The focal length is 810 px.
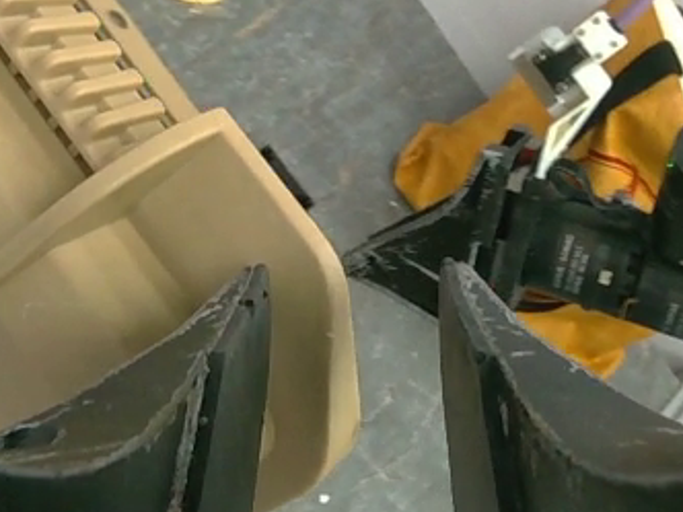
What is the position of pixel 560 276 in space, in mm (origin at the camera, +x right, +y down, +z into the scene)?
(112, 10, 411)

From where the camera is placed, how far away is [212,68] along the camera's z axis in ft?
2.37

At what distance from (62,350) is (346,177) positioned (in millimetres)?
632

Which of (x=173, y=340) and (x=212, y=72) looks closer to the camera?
(x=173, y=340)

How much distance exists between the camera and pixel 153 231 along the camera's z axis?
5.49 inches

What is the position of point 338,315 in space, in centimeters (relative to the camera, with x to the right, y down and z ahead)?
(0.0, 1.0, 13.6)

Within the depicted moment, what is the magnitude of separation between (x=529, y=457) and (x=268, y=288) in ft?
0.26

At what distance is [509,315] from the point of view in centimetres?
11.5

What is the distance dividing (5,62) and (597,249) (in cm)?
32.3

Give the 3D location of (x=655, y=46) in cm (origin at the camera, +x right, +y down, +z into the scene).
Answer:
(24.9, -16.6, 61.8)

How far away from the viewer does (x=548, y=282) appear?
0.42 meters

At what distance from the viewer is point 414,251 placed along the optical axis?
17.29 inches

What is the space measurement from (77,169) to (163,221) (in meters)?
0.02

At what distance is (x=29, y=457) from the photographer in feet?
0.23

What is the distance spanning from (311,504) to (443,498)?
0.401 feet

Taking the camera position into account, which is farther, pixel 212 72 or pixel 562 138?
pixel 212 72

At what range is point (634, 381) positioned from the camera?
87.8 cm

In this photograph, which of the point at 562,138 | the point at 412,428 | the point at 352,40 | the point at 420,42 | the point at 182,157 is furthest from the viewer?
the point at 420,42

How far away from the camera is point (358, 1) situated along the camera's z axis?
2.894 feet

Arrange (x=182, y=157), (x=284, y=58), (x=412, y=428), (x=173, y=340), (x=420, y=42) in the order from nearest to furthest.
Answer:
(x=173, y=340) < (x=182, y=157) < (x=412, y=428) < (x=284, y=58) < (x=420, y=42)

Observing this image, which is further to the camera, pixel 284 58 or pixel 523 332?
pixel 284 58

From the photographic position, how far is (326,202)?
2.398ft
